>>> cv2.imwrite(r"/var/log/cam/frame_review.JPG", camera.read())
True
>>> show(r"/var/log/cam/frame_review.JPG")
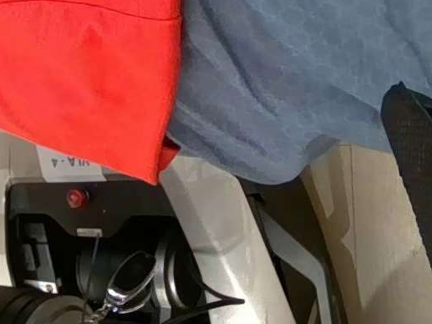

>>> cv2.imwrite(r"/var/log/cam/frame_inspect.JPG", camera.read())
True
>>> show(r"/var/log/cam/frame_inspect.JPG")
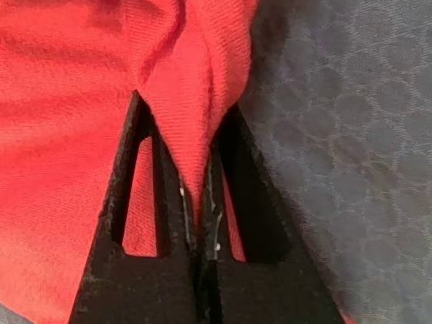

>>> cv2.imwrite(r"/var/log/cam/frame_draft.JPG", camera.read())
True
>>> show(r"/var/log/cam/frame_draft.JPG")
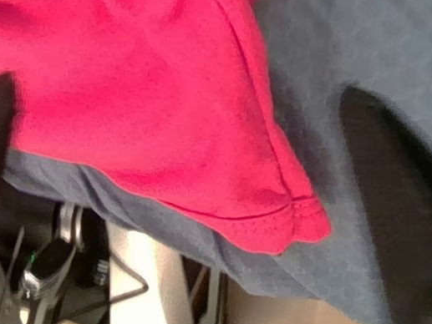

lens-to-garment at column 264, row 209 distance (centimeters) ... 16.3
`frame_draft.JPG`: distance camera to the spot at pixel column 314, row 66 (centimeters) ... 17.1
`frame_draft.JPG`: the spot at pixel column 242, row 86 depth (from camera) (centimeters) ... 14.7
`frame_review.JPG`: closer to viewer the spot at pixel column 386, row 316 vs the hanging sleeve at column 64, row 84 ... hanging sleeve at column 64, row 84
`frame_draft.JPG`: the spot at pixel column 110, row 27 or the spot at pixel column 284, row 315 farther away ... spot at pixel column 284, row 315
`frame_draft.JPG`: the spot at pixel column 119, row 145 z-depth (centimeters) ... 16.8
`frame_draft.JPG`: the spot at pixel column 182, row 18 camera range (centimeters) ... 14.4
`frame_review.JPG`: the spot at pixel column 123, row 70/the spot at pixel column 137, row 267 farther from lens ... spot at pixel column 137, row 267
